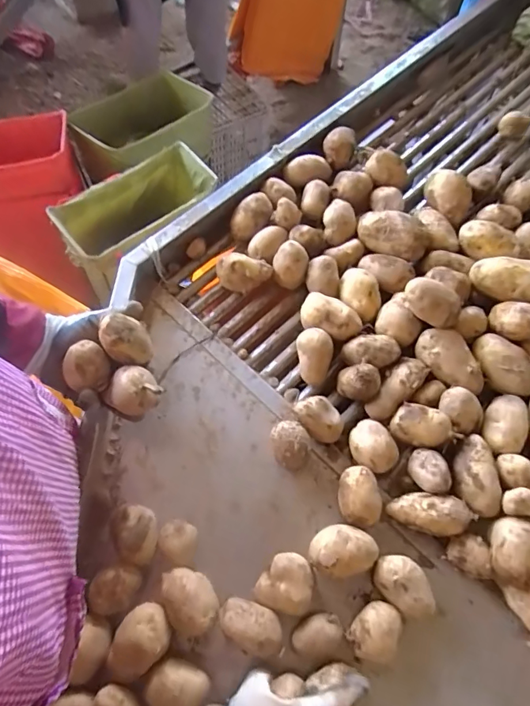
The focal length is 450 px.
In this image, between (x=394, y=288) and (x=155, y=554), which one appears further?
(x=394, y=288)

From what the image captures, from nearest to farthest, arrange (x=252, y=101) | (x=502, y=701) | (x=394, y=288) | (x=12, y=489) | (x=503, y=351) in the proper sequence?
(x=12, y=489), (x=502, y=701), (x=503, y=351), (x=394, y=288), (x=252, y=101)

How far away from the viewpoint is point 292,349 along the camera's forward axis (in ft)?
2.191

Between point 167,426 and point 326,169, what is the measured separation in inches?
19.75

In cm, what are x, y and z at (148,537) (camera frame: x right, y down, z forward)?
(-13.5, 21.4, 52.5)

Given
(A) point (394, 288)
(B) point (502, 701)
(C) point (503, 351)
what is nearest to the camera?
(B) point (502, 701)

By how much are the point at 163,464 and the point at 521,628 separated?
0.476m

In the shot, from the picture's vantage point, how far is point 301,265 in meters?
0.686

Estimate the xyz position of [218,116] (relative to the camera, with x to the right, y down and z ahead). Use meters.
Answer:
(-0.181, -0.924, 1.770)

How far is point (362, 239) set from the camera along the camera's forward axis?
0.714 metres

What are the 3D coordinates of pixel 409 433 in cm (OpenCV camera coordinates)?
(18.6, 10.4, 58.3)

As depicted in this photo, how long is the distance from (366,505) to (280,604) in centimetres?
14.6

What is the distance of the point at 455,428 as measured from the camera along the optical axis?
58.0 centimetres

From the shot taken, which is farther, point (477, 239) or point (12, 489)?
point (477, 239)

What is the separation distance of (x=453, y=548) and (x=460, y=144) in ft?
2.334

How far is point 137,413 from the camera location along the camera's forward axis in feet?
1.742

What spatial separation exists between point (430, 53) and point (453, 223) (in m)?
0.399

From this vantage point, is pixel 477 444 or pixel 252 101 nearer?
pixel 477 444

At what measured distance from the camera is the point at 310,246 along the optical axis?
0.718 metres

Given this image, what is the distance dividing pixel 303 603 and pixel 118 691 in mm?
209

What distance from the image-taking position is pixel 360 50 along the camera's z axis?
7.849 ft

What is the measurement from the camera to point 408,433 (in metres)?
0.583

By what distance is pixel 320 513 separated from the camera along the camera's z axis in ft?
1.911
